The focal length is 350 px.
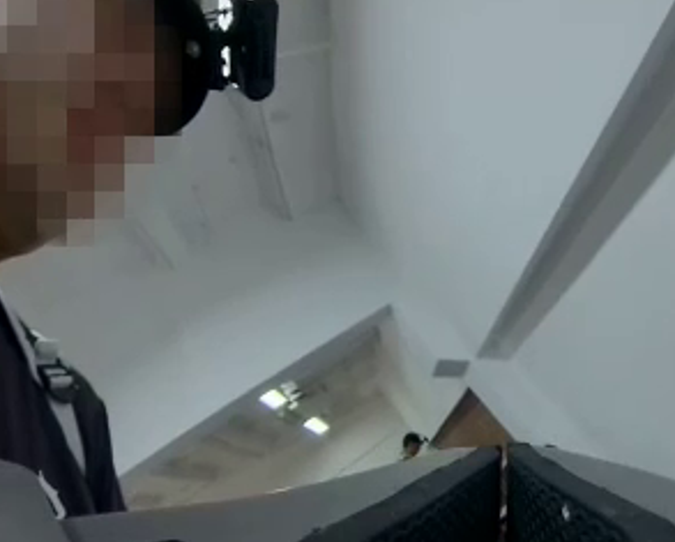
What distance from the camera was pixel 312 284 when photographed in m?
2.062

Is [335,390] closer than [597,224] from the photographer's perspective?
No

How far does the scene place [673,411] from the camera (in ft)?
2.424

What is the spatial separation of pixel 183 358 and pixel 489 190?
1820 millimetres

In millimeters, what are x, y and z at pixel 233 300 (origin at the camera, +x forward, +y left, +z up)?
(2093, 585, -164)

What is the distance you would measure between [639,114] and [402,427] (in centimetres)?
503.2

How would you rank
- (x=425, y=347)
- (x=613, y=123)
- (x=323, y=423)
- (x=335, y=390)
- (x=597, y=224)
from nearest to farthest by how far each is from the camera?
(x=613, y=123)
(x=597, y=224)
(x=425, y=347)
(x=335, y=390)
(x=323, y=423)

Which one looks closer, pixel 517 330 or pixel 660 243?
pixel 660 243

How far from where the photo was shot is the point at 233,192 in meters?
2.169

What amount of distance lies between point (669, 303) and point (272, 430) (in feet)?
16.499

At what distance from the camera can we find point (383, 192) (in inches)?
65.56

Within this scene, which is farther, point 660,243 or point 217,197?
point 217,197

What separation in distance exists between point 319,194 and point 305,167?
0.775ft

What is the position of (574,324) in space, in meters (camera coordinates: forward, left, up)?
(1.033, -0.825, -0.199)

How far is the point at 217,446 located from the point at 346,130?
4.276 meters

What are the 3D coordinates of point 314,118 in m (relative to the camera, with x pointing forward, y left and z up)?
(1.782, 0.149, 0.761)

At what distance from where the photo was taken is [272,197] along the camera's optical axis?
2225mm

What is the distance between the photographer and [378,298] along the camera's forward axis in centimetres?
195.7

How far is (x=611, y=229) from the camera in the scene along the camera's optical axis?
2.380ft

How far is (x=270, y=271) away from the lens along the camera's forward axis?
214.1 centimetres

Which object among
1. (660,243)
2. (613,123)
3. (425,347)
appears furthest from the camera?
(425,347)

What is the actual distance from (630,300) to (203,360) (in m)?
2.021

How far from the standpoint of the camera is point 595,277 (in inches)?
33.48
